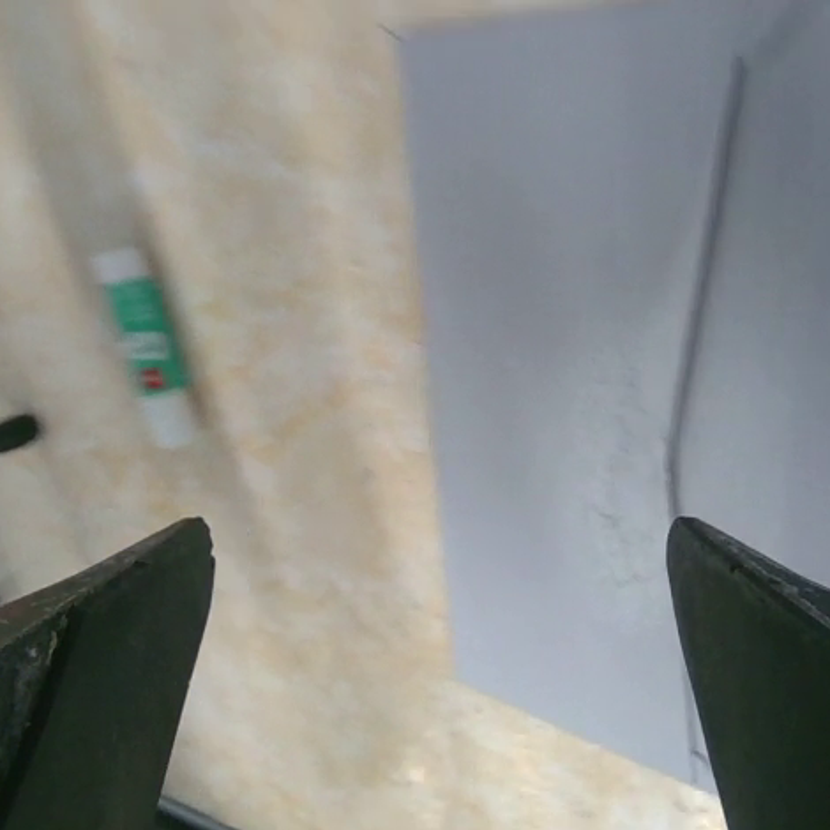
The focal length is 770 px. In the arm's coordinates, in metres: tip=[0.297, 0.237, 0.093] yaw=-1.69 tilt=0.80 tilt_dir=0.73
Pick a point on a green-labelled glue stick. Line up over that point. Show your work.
Green-labelled glue stick: at (143, 325)
Where the gripper would land: (622, 419)
Error right in the image ≈ -0.201 m
Error up in the image ≈ -0.002 m
Image right, in the arm's axes = (cos(yaw), sin(yaw)) = (cos(-1.69), sin(-1.69)) = (-0.119, -0.993)
Image up, in the arm's axes = (-sin(yaw), cos(yaw)) = (0.993, -0.119)
Move = error right · image right + error up · image up = -0.201 · (-0.119, -0.993) + (-0.002) · (0.993, -0.119) = (0.022, 0.200) m
New position = tip + move = (0.297, 0.237) + (0.022, 0.200) = (0.319, 0.437) m
Distance to move = √(0.022² + 0.200²) = 0.201 m
Lined up already (within 0.02 m)? 0.201 ≥ 0.02, so no
